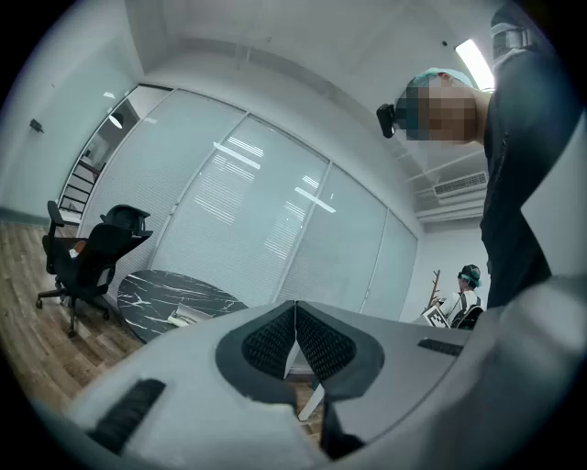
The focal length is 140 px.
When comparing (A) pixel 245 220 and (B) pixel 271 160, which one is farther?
(B) pixel 271 160

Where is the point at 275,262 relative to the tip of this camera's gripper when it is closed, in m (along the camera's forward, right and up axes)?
(1.043, -0.165, -0.185)

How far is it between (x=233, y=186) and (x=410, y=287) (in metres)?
2.835

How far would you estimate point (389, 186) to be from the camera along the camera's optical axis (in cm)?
177.6

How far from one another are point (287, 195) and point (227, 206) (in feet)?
1.768

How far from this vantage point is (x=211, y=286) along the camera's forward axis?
3.007 ft

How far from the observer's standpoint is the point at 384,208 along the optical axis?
1.688 meters

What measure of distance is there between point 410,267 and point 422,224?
0.936m

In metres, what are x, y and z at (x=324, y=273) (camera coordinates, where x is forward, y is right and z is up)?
(1.295, 0.290, -0.378)

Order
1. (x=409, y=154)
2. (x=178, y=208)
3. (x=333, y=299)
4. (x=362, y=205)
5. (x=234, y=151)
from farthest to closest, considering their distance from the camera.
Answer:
(x=409, y=154), (x=362, y=205), (x=333, y=299), (x=234, y=151), (x=178, y=208)

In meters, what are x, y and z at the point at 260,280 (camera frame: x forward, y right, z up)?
(1.096, -0.282, -0.384)

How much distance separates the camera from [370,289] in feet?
4.850

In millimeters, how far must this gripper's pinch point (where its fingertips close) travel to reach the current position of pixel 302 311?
16

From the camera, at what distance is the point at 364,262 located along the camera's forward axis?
147.9 cm

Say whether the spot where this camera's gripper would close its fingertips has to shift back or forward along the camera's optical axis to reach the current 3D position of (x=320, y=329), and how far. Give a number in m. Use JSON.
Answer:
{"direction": "back", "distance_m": 0.034}

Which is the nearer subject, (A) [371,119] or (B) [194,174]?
(B) [194,174]

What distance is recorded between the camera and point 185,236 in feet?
3.049

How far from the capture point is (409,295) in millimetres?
1786

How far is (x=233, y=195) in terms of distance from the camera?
1084 millimetres

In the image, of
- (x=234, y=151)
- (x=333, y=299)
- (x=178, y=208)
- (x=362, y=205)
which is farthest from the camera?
(x=362, y=205)

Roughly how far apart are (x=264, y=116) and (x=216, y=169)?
830 mm

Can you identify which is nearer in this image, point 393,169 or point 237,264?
point 237,264

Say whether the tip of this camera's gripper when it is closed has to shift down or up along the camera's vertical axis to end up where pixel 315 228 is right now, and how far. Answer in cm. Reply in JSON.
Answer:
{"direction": "up", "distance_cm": 11.0}

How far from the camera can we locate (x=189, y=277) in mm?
843

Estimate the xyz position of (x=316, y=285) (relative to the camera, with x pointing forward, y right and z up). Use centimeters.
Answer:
(126.0, 21.5, -48.5)

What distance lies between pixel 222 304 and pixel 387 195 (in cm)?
227.1

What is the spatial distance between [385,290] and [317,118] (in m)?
2.419
